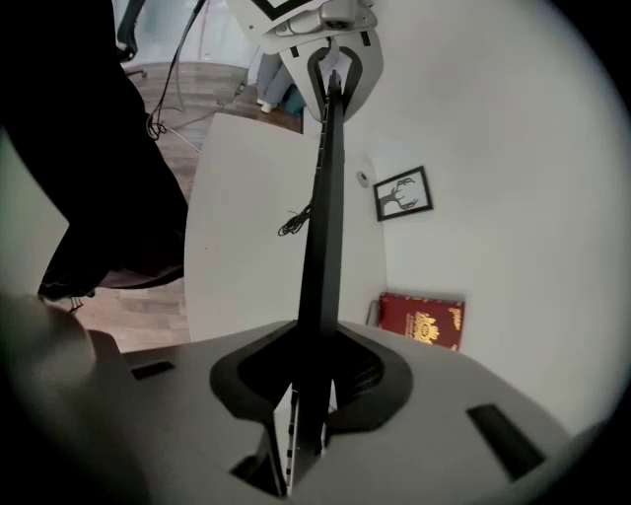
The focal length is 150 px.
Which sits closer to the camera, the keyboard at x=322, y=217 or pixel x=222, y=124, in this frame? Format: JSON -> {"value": "keyboard at x=322, y=217"}
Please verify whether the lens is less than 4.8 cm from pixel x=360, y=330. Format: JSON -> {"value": false}
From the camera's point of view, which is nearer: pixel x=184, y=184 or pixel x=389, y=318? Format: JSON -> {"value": "pixel x=389, y=318"}
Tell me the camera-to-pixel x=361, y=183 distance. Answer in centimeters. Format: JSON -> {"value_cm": 50.2}
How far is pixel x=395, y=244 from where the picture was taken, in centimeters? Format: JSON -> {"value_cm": 50.1}
